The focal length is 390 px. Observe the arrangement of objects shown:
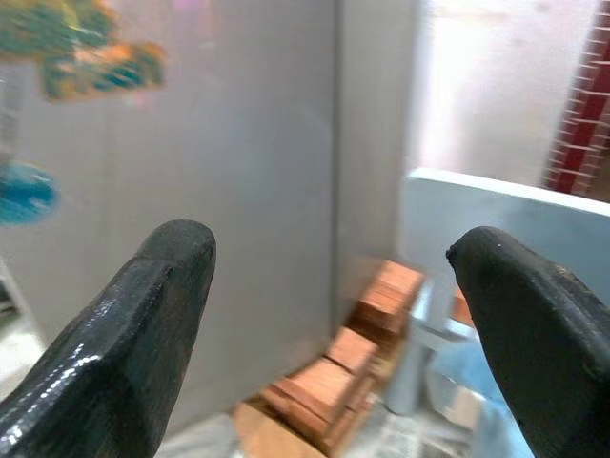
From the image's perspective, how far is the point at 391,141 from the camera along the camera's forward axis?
0.870m

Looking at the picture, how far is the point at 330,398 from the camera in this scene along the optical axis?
769mm

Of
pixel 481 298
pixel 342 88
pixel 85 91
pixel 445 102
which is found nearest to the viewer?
pixel 481 298

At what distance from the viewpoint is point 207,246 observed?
0.298ft

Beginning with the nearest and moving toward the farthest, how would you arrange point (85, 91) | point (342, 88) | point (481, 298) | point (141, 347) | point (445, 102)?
point (141, 347) < point (481, 298) < point (85, 91) < point (342, 88) < point (445, 102)

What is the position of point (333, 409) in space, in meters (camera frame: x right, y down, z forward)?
(0.055, 0.369, 0.772)

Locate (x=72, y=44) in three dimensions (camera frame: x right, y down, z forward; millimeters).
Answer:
(-221, -171, 368)

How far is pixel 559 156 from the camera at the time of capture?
79.1 centimetres

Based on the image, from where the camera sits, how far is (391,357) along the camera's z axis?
3.261ft

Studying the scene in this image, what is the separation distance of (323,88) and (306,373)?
578 mm

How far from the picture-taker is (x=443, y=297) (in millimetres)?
721

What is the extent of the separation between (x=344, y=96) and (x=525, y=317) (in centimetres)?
56.9

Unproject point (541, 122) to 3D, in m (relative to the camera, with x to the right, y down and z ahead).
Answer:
(0.487, -0.209, 0.794)

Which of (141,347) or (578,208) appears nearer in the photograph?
(141,347)

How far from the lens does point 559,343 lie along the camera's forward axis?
64mm

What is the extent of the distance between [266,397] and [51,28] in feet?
2.584

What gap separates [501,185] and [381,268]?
0.541 meters

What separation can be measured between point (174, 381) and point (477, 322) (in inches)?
2.72

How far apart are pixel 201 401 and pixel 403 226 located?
0.486 meters

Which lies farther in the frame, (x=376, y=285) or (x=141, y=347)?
(x=376, y=285)

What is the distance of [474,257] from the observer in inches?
3.62

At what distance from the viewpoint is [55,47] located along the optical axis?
0.362 metres
